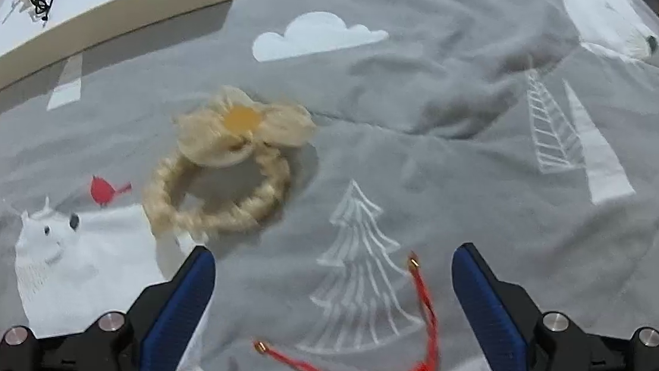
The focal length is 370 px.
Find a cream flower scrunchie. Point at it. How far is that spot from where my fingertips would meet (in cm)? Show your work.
Where the fingertips would meet: at (334, 248), depth ≈ 12.9 cm
Cream flower scrunchie: at (235, 128), depth ≈ 16.6 cm
Forward = object depth − fingertip depth = 16.6 − 12.9 = 3.7 cm
Right of the fingertips ≈ -4.5 cm
Down from the fingertips ≈ -4.5 cm
Total distance = √(forward² + right² + down²) = √(3.7² + (-4.5)² + (-4.5)²) = 7.4 cm
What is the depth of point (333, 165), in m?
0.181
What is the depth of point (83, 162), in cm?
19.1
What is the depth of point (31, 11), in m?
0.277
